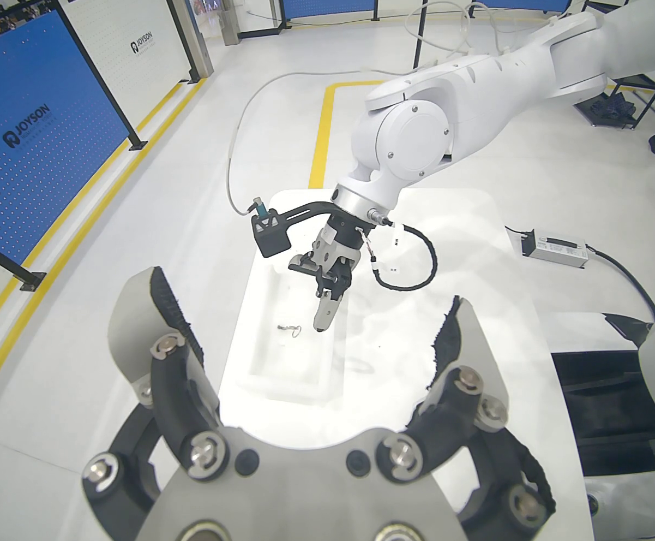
The point at [245, 36] is how far from the point at [54, 179] in centimetres? Answer in JSON.
Answer:
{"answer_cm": 399}
Which is closest to the camera between the point at [397, 57] and the point at [54, 179]? Answer in JSON.
Answer:
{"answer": "point at [54, 179]"}
Can you measure the point at [405, 349] to the point at [257, 72] in centimetres? Answer in JSON.
Answer:
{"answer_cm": 374}
Which one is more distant from the lens: the point at [405, 349] or the point at [245, 36]? Answer in JSON.
Answer:
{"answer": "point at [245, 36]"}
quick q: the point at [299, 348] under 100cm from the cam? Answer in JSON.
Answer:
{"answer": true}
